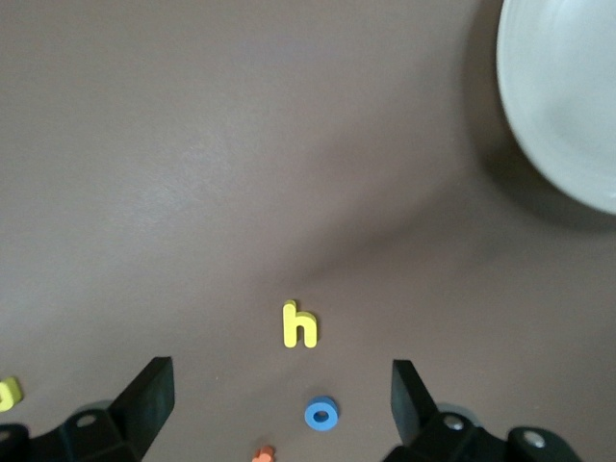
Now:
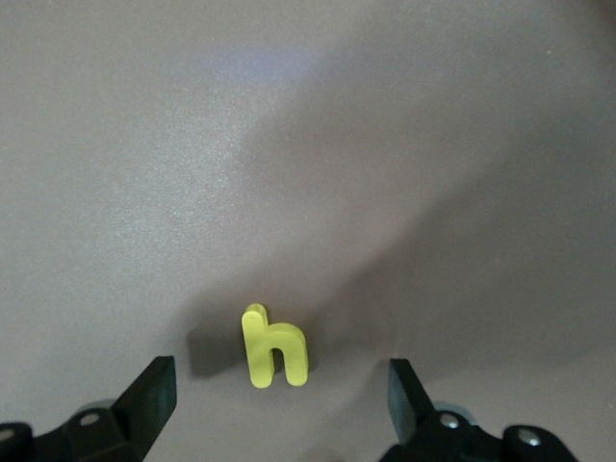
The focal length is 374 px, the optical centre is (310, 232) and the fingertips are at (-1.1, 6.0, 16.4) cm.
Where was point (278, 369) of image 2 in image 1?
[299, 338]
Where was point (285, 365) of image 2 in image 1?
[304, 335]
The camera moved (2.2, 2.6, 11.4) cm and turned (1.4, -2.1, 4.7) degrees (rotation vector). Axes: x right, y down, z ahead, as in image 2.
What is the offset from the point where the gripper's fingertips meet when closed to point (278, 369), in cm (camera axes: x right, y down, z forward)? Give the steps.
Same point in image 1: (299, 338)
Lens distortion: small
With the camera's turn undone = (299, 338) rotated by (-1.4, 2.1, -4.7) degrees = (322, 348)
Shift in x = 322 - 278 = 44 px
Pixels from centre = 322 - 310 = 12 px
Depth = (focal length × move right - pixels from centre × move ahead) / shift = (374 × 2.2 - 12 × 11.4) / 44 = (822.8 - 136.8) / 44 = 686 / 44 = 15.6 cm
Right of the camera = (x - centre x) × depth / focal length = (278 - 310) × 15.6 / 374 = -1.3 cm
Down from the camera = (y - centre y) × depth / focal length = (369 - 232) × 15.6 / 374 = 5.7 cm
Offset = (right, down, depth) - fingertips = (-1.3, 5.7, 15.6) - (-1.1, 6.0, 16.4) = (-0.2, -0.3, -0.8) cm
Between the fingers? yes
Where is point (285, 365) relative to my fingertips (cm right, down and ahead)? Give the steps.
Same point in image 1: (304, 335)
Lens distortion: small
With the camera's turn undone = (304, 335) rotated by (-1.4, 2.1, -4.7) degrees = (327, 345)
Shift in x = 327 - 285 = 42 px
Pixels from centre = 327 - 310 = 17 px
Depth = (focal length × move right - pixels from centre × move ahead) / shift = (374 × 2.2 - 17 × 11.4) / 42 = (822.8 - 193.8) / 42 = 629 / 42 = 15.0 cm
Right of the camera = (x - centre x) × depth / focal length = (285 - 310) × 15.0 / 374 = -1.0 cm
Down from the camera = (y - centre y) × depth / focal length = (365 - 232) × 15.0 / 374 = 5.3 cm
Offset = (right, down, depth) - fingertips = (-1.0, 5.3, 15.0) - (-1.1, 6.0, 16.4) = (0.1, -0.7, -1.4) cm
Between the fingers? yes
